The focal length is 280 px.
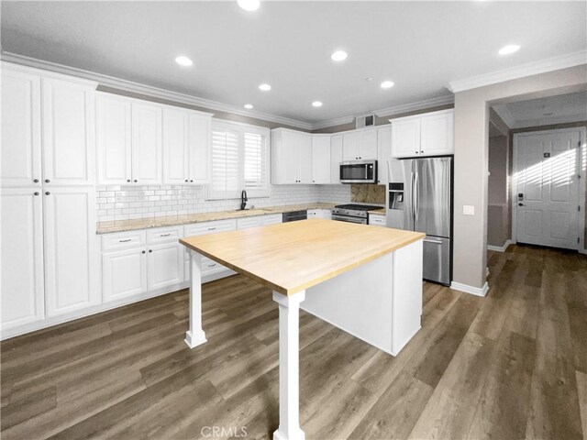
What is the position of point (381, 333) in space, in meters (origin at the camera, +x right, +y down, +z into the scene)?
(0.74, 0.95, 2.37)

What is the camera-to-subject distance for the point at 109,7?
2.09 metres

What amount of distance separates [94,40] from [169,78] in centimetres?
93

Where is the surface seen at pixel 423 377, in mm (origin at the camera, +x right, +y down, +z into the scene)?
(931, 1129, 2027)

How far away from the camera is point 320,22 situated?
2268 millimetres

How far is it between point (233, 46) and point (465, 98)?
9.20 feet

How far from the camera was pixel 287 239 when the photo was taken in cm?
235

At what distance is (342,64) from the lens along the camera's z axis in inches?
120

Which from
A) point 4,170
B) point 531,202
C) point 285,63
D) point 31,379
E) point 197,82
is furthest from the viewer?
point 531,202

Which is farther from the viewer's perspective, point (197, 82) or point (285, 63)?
point (197, 82)

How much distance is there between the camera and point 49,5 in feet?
6.81

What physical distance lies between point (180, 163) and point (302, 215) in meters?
2.23

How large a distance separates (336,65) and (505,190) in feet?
15.9

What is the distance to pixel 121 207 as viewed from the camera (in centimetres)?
363

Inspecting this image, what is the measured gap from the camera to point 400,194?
416 cm

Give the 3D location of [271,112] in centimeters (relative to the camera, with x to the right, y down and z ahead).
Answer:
(-40, -192, 503)

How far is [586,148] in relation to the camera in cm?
531

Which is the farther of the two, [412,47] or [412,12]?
[412,47]

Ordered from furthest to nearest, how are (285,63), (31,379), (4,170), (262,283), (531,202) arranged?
(531,202), (285,63), (4,170), (31,379), (262,283)

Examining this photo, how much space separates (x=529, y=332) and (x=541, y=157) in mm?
4906

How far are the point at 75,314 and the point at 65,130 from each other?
71.7 inches

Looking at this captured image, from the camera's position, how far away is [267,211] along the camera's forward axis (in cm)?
466

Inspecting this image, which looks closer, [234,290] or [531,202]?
[234,290]
